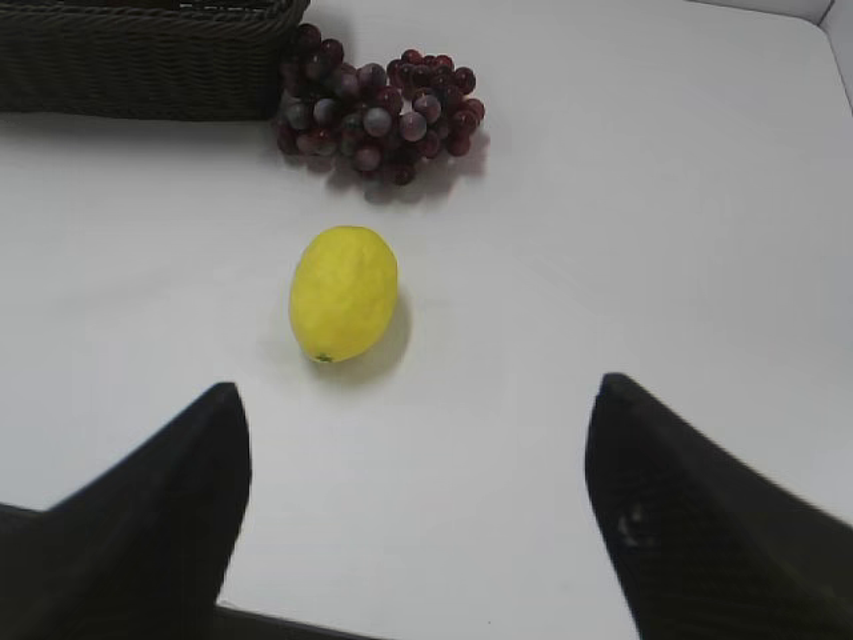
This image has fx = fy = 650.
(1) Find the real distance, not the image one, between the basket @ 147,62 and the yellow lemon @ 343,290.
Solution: I get 21.7 centimeters.
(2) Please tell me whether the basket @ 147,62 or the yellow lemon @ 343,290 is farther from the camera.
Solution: The basket is deeper.
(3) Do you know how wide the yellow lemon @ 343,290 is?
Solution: About 5.8 centimeters across.
